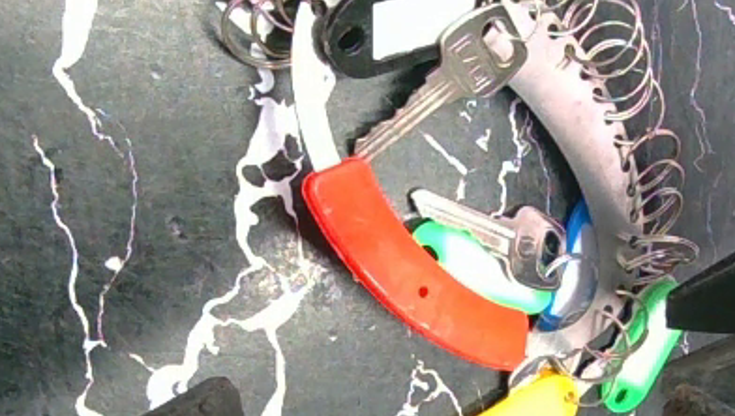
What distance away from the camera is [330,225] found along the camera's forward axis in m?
0.198

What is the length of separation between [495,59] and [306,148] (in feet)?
0.169

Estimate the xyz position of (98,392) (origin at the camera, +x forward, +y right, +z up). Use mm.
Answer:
(197, -63, -44)

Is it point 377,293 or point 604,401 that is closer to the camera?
point 377,293

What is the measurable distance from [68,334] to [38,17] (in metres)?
0.069

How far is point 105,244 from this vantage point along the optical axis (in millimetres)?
192

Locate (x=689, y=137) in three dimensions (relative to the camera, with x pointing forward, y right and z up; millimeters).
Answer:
(259, 105, 23)

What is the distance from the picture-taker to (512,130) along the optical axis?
231 millimetres

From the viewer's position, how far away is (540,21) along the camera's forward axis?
218 mm

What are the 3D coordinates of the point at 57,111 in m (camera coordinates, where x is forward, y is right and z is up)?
(0.184, -0.065, 0.020)

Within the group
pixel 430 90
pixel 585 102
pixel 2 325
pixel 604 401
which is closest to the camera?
pixel 2 325

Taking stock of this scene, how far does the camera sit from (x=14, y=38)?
0.586ft

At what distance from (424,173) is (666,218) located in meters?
0.093

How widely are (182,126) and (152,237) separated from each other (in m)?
0.027

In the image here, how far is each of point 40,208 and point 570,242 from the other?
0.472 ft

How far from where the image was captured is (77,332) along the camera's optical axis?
0.193 metres

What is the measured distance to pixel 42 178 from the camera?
185 mm

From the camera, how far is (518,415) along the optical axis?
240mm

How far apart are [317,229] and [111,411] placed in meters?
0.067

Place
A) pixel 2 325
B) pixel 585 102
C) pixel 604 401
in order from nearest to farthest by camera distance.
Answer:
pixel 2 325 → pixel 585 102 → pixel 604 401

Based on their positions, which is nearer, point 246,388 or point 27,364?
point 27,364

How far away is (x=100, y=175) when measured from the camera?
7.46 inches

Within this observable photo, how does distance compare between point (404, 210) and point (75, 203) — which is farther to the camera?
point (404, 210)
